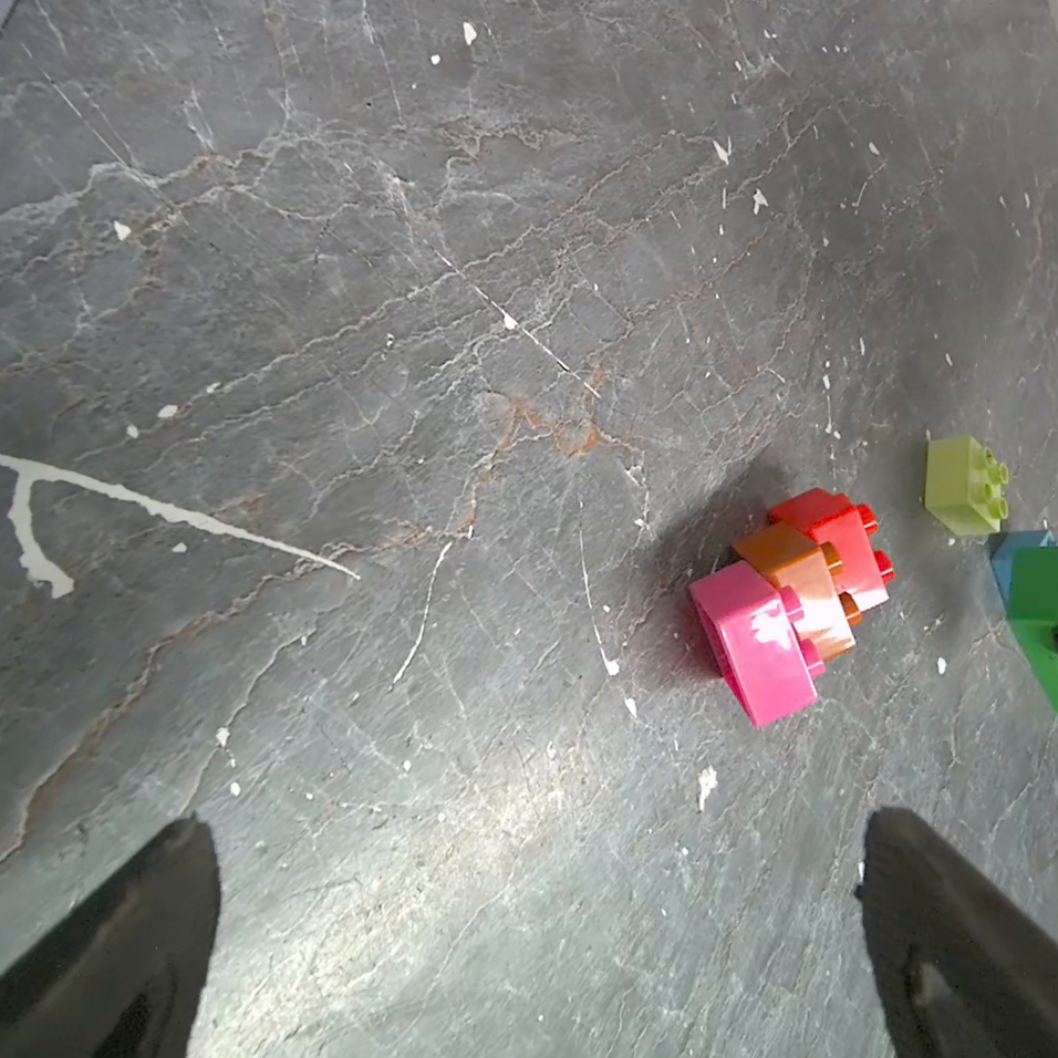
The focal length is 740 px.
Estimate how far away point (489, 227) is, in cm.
20.2
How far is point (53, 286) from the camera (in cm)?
13.7
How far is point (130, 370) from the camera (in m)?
0.143
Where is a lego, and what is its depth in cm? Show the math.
Position in the image: (967, 481)
Endpoints: (966, 436), (966, 536)
Span in pixels = 536 − 436 = 100 px
Actual span ≈ 4.2 cm
Depth = focal length × actual span / span in pixels = 740 × 4.2 / 100 = 31.1 cm
